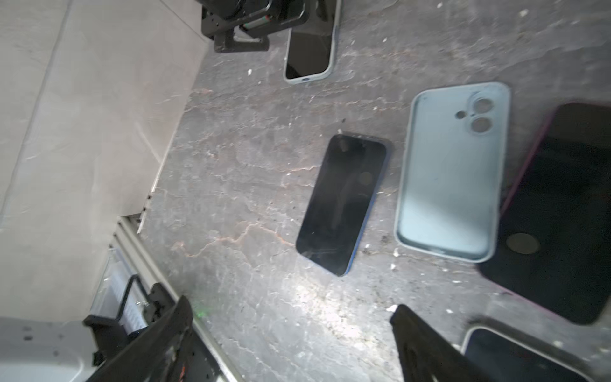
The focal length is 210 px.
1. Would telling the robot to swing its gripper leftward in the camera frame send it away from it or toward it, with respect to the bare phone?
Away from it.
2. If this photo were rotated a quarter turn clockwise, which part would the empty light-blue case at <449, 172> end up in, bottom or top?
Bottom.
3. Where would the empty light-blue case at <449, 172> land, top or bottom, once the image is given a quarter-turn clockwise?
Bottom.
